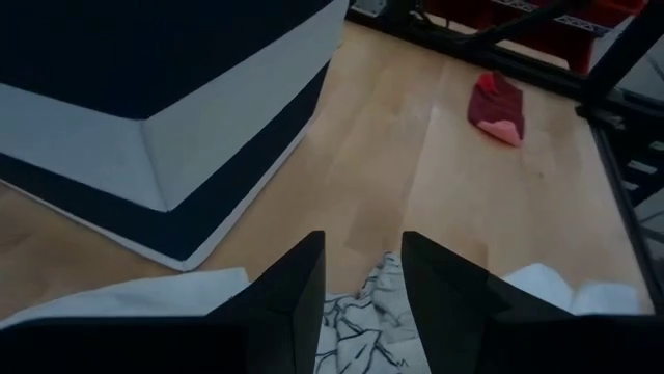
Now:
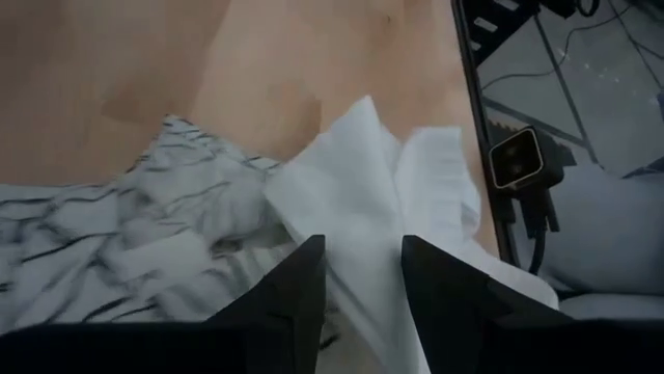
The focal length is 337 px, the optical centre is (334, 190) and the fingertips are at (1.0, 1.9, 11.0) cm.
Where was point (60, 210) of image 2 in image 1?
[346, 310]
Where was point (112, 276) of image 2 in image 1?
[386, 359]
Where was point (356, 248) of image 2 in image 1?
out of view
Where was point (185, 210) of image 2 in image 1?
[411, 322]
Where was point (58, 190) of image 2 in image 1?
[333, 296]
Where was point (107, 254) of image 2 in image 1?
[381, 343]
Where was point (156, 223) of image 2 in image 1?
[399, 328]
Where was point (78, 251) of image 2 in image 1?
[366, 339]
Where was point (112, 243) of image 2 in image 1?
[382, 337]
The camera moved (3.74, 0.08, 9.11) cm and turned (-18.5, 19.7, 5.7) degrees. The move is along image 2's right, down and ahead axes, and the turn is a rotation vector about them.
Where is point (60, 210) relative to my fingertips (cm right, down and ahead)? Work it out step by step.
Match in image 1: (346, 310)
Lens distortion: small
Without the rotation = (346, 310) rotated by (18.5, -19.7, -5.7) degrees = (235, 202)
Shift in x = 235 − 60 = 175 px
Pixels from centre = 235 − 334 = -99 px
Depth = (focal length × move right − pixels from centre × move ahead) / shift = (337 × 3.74 − (-99) × 9.11) / 175 = (1260.38 − (-901.89)) / 175 = 2162.27 / 175 = 12.4 cm
Right of the camera = (x − centre x) × depth / focal length = (60 − 334) × 12.4 / 337 = -10.1 cm
Down from the camera = (y − centre y) × depth / focal length = (210 − 190) × 12.4 / 337 = 0.7 cm
Offset = (right, down, depth) − fingertips = (-10.1, 0.7, 12.4) − (1.0, 1.9, 11.0) = (-11.1, -1.2, 1.4) cm
Between the fingers? no
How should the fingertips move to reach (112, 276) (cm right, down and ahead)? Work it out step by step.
Match in image 1: (386, 359)
Lens distortion: small
Without the rotation = (386, 359) rotated by (18.5, -19.7, -5.7) degrees = (279, 238)
Shift in x = 279 − 112 = 167 px
Pixels from centre = 279 − 334 = -55 px
Depth = (focal length × move right − pixels from centre × move ahead) / shift = (337 × 3.74 − (-55) × 9.11) / 167 = (1260.38 − (-501.05)) / 167 = 1761.43 / 167 = 10.5 cm
Right of the camera = (x − centre x) × depth / focal length = (112 − 334) × 10.5 / 337 = -6.9 cm
Down from the camera = (y − centre y) × depth / focal length = (276 − 190) × 10.5 / 337 = 2.7 cm
Offset = (right, down, depth) − fingertips = (-6.9, 2.7, 10.5) − (1.0, 1.9, 11.0) = (-7.9, 0.8, -0.5) cm
Between the fingers? no
